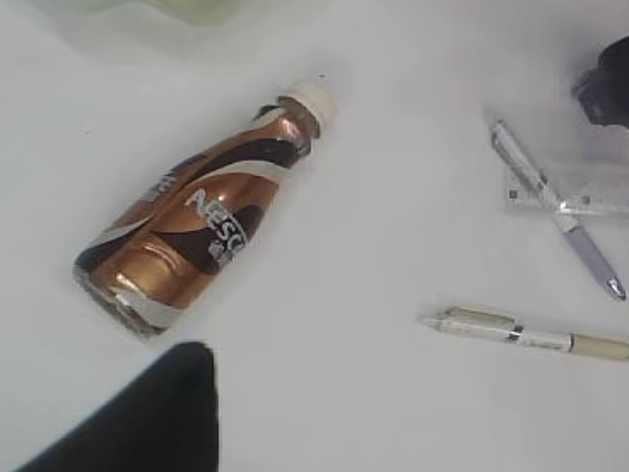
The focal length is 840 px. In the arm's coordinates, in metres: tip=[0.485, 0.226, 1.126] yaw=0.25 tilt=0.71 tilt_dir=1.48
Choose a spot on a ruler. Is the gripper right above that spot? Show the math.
Ruler: at (619, 206)
Where the gripper would land: (231, 423)
Gap right in the image ≈ 0.237 m
Gap up in the image ≈ 0.140 m
Image right, in the arm's axes = (cos(yaw), sin(yaw)) = (cos(0.25), sin(0.25)) = (0.969, 0.247)
Image up, in the arm's axes = (-sin(yaw), cos(yaw)) = (-0.247, 0.969)
Move = gap right × image right + gap up × image up = 0.237 × (0.969, 0.247) + 0.140 × (-0.247, 0.969) = (0.195, 0.194) m
New position = tip + move = (0.485, 0.226) + (0.195, 0.194) = (0.680, 0.420) m
Length of the move = √(0.195² + 0.194²) = 0.275 m
Lined up (within 0.02 m)? 0.275 ≥ 0.02, so no
